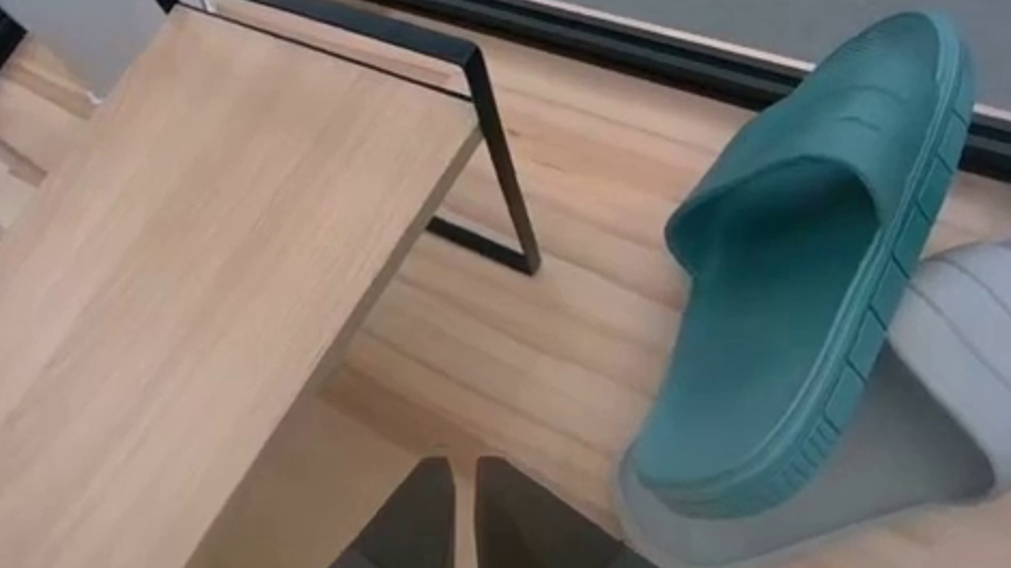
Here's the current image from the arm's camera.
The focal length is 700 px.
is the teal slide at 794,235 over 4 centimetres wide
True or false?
True.
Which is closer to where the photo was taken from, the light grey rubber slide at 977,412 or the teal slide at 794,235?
The light grey rubber slide.
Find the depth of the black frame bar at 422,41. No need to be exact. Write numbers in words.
Twenty-six centimetres.
